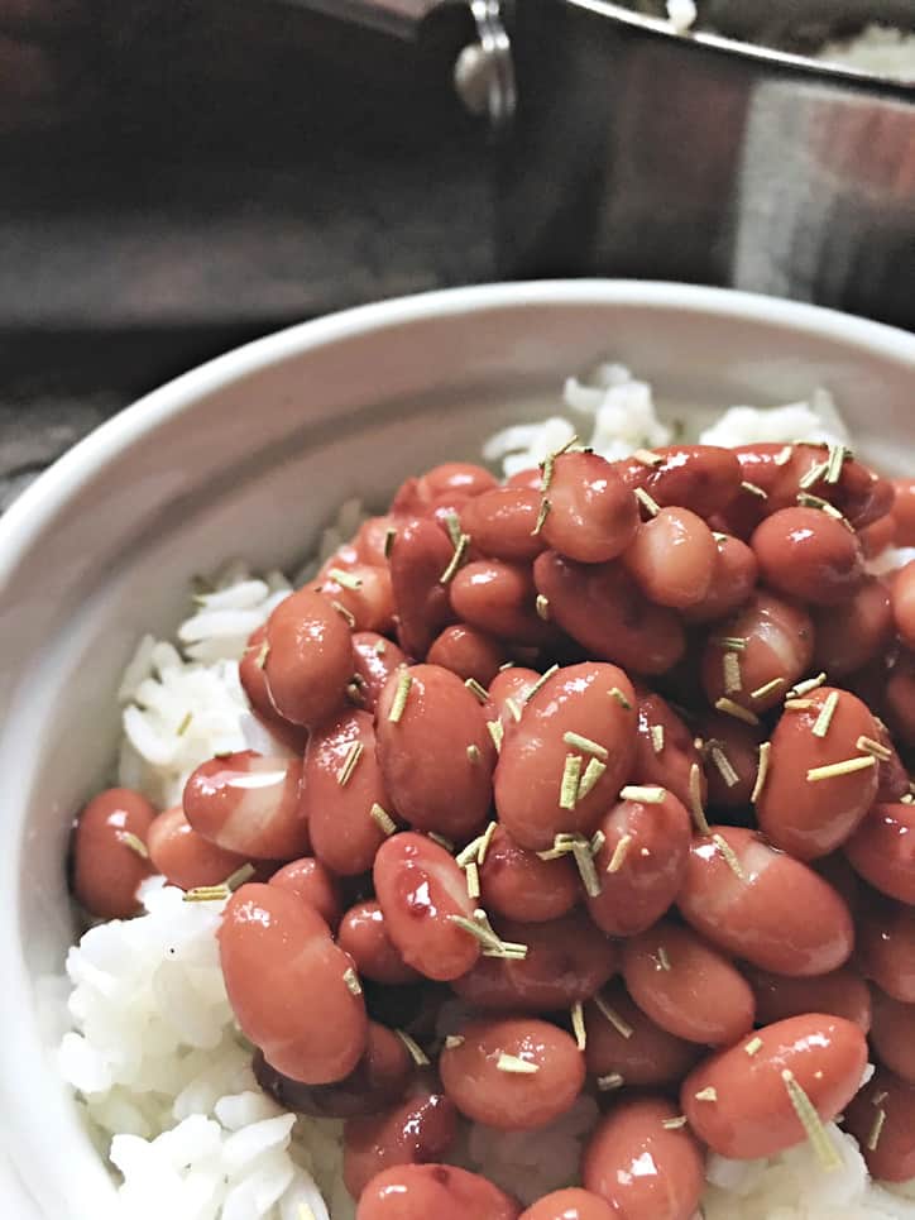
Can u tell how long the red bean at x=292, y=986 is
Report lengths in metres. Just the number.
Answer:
0.014
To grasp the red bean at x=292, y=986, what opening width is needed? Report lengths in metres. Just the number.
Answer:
0.008
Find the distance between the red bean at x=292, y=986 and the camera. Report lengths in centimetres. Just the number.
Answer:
12.7
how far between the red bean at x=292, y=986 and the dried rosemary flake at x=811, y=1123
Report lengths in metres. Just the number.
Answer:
0.035
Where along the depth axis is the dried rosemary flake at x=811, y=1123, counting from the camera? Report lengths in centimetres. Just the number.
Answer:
12.4
